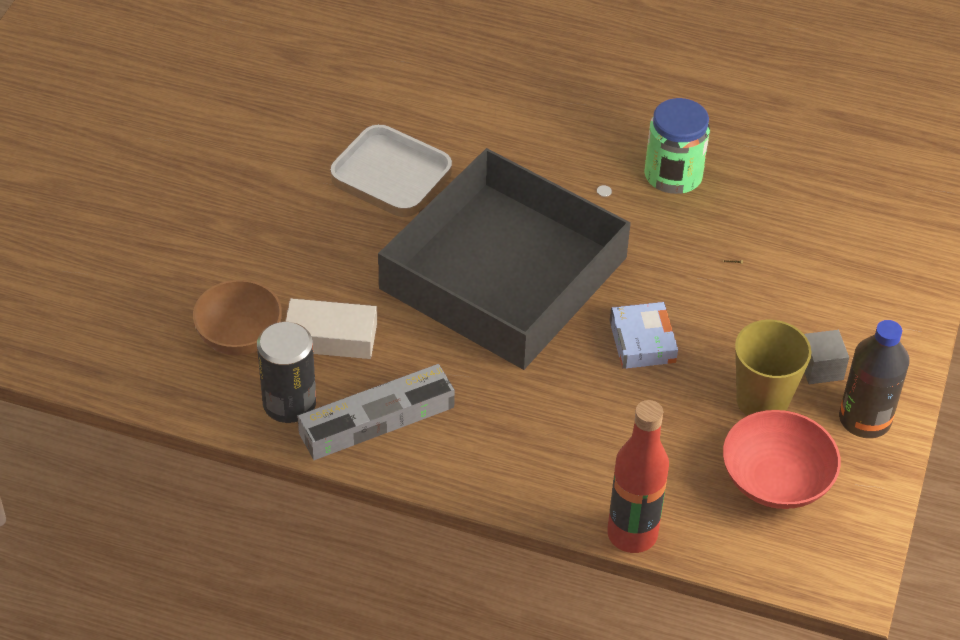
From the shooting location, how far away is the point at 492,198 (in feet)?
8.95

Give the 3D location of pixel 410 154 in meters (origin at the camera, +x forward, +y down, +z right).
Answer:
(2.780, -0.227, -0.095)

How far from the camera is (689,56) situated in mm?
2927

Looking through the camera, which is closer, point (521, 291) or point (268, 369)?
point (268, 369)

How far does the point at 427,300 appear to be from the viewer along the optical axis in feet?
8.44

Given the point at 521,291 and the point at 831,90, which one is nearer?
the point at 521,291

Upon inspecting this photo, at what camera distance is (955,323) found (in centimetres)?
260.6

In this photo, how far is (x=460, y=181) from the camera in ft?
8.76

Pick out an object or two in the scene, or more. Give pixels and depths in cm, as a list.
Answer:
- cup [769, 365]: 251.3 cm
- bottle [639, 483]: 226.0 cm

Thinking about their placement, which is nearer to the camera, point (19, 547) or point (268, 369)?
point (268, 369)

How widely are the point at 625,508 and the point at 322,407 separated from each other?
0.40 metres

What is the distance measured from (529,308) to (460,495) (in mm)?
307

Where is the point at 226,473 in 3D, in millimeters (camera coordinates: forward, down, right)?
(3462, 263, -434)

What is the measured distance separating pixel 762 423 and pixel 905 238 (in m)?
0.41

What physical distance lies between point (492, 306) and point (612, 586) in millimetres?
881

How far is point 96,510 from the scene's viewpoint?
11.173 ft

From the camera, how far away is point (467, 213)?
271.0cm

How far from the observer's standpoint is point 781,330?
247.1 cm
